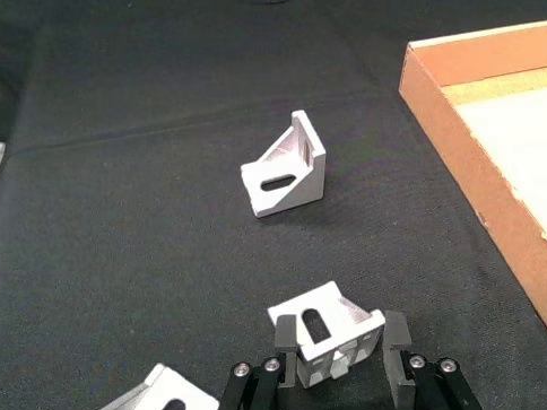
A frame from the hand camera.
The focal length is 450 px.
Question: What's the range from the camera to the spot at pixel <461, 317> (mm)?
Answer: about 214 mm

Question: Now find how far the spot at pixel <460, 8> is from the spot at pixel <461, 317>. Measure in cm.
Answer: about 29 cm

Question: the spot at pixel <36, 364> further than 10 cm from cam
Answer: yes

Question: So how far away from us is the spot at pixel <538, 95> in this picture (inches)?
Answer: about 12 in

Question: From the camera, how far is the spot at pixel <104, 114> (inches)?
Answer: about 12 in

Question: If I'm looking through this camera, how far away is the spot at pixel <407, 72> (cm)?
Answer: about 29 cm

